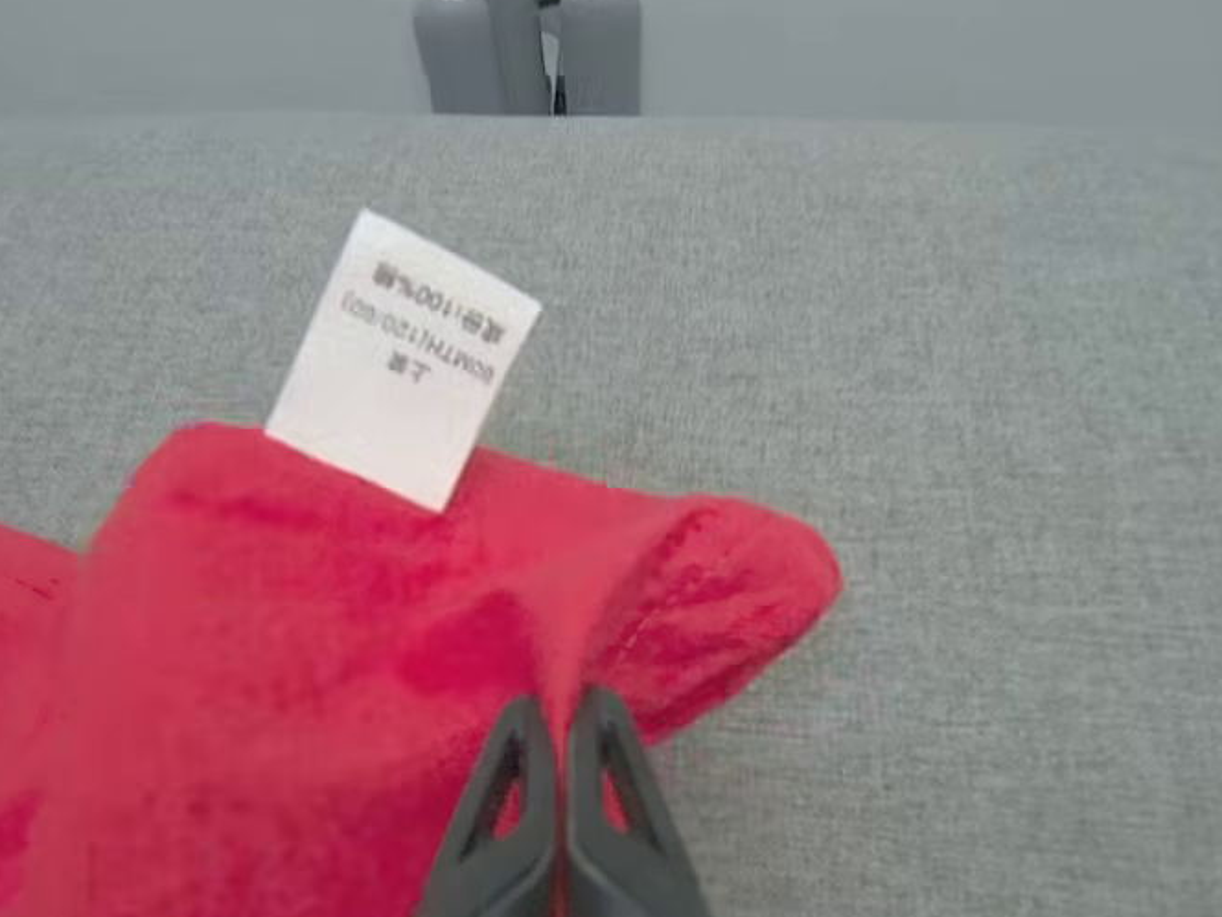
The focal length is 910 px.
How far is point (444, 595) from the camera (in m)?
0.125
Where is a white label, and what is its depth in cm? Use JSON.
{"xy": [422, 325], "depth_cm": 11.6}
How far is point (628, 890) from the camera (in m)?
0.072
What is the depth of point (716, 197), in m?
0.209
